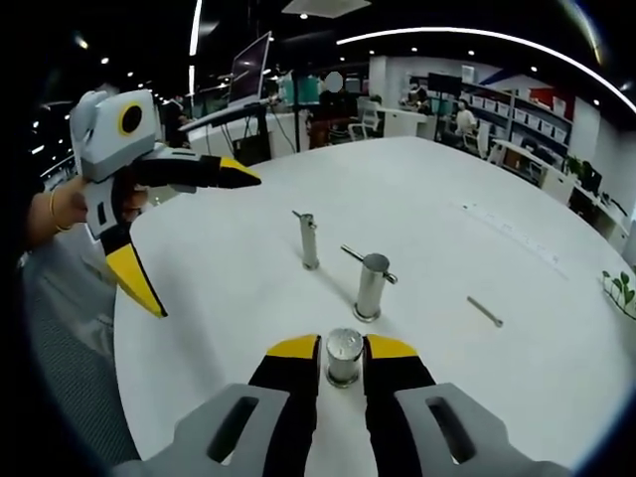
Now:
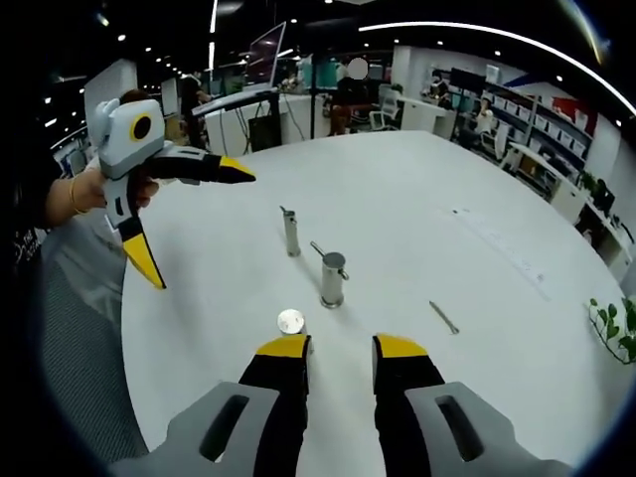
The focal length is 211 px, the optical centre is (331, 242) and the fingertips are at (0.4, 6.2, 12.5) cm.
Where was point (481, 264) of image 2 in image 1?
[503, 254]
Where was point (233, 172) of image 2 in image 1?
[235, 174]
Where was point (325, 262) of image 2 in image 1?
[366, 266]
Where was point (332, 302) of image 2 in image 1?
[369, 315]
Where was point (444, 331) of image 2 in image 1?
[487, 325]
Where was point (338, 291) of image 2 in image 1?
[376, 302]
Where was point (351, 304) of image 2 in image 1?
[389, 315]
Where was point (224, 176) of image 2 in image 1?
[224, 180]
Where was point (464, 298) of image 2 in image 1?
[497, 289]
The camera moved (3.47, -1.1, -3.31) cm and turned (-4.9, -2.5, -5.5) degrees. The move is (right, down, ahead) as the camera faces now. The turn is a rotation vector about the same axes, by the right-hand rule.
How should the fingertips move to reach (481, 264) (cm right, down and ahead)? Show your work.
In image 1: (503, 254)
Lens distortion: too large to triangulate
Estimated depth ≈ 26.3 cm
Right of the camera ≈ 23.1 cm
Down from the camera ≈ 3.5 cm
Offset = (right, down, depth) - fingertips = (23.1, 3.5, 26.3) - (0.4, 6.2, 12.5) = (22.7, -2.7, 13.8) cm
Between the fingers? no
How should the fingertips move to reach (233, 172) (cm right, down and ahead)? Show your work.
In image 1: (235, 174)
Lens distortion: large, but it has little effect on this depth
With the camera's turn undone = (235, 174) rotated by (4.9, 2.5, 5.5) degrees = (251, 146)
Parallax in y = 146 - 172 = -26 px
Pixels from centre = 146 - 242 = -96 px
Depth = (focal length × move down - pixels from centre × move ahead) / parallax = (211 × (-1.1) - (-96) × (-3.31)) / (-26) = (-232.1 - 317.76) / (-26) = -549.86 / (-26) = 21.1 cm
Right of the camera ≈ -11.1 cm
Down from the camera ≈ -8.0 cm
Offset = (right, down, depth) - fingertips = (-11.1, -8.0, 21.1) - (0.4, 6.2, 12.5) = (-11.5, -14.2, 8.6) cm
Between the fingers? no
